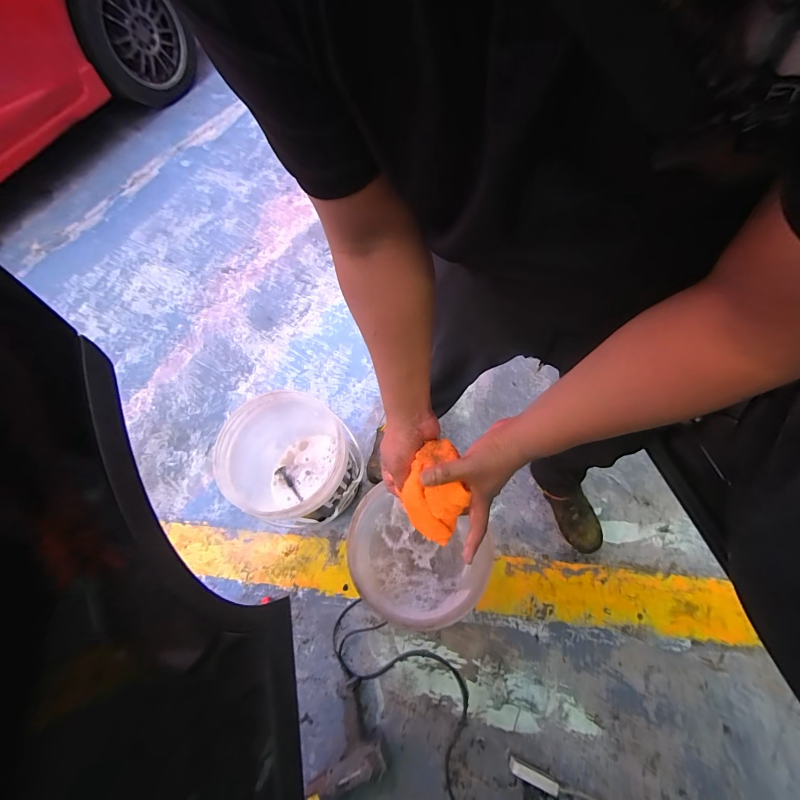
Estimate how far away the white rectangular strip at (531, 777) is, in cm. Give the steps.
Edges: (508, 762), (559, 791)
Real size ≈ 13.8 cm
Size in the image = √((559 - 508)² + (791 - 762)²) = 59 px
Focal length ≈ 360 px
Distance = focal length · real size / size in the image = 360 · 13.8 / 59 = 84.2 cm
